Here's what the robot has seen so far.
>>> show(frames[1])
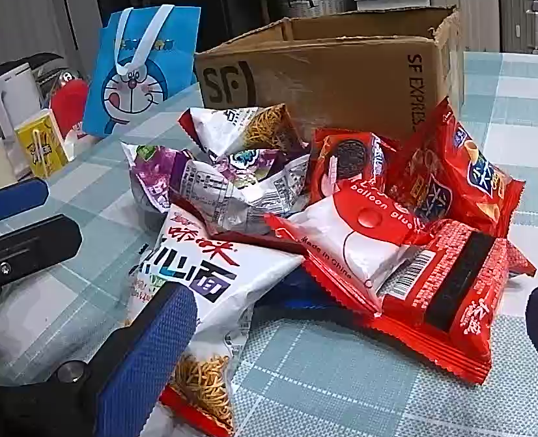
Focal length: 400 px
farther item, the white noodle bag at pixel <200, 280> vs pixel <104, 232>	pixel <104, 232>
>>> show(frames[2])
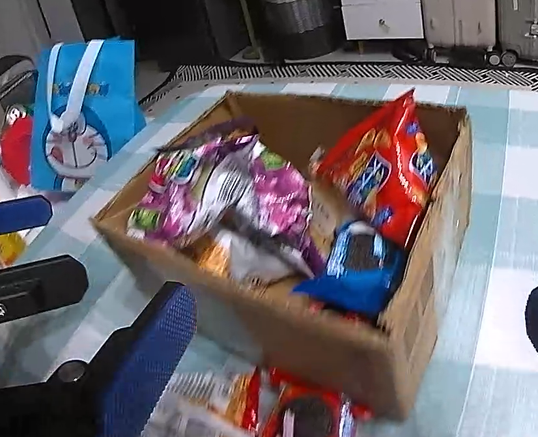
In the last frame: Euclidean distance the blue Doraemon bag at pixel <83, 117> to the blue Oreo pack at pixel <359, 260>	0.536 m
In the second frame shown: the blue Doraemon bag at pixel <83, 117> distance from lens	0.577 m
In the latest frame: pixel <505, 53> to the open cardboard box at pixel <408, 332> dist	1.687 m
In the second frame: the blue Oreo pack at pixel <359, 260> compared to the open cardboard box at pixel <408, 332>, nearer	the open cardboard box
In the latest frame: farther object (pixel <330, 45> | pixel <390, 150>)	pixel <330, 45>
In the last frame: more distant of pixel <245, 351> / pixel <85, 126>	pixel <85, 126>
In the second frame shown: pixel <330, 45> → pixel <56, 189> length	1.622 m
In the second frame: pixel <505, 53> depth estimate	1.356 m
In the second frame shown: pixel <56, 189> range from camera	0.647 m
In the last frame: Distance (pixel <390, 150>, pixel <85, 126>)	0.532 m
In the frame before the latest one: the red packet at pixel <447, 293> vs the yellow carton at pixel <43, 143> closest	the red packet
